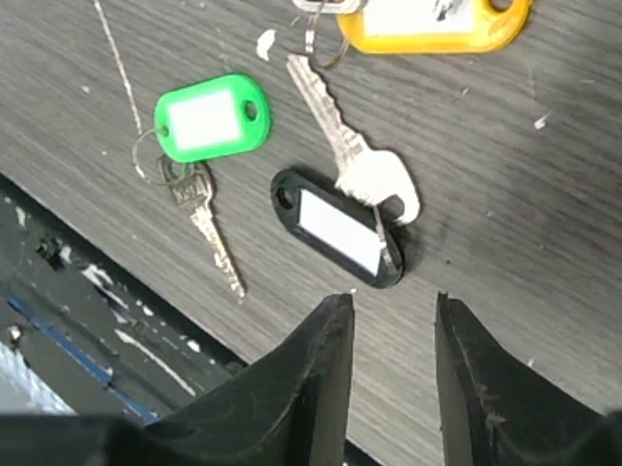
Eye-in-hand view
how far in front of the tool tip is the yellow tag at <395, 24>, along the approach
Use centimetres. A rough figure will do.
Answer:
5 centimetres
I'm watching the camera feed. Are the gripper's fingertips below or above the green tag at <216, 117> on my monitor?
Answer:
below
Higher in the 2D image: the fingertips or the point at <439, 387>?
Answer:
the fingertips
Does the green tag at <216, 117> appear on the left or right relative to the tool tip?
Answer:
left
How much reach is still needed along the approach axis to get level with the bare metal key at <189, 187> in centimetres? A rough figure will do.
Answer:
7 centimetres
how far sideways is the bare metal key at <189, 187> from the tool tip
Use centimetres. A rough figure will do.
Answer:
7 centimetres to the left
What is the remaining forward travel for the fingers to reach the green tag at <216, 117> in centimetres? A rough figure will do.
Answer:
6 centimetres
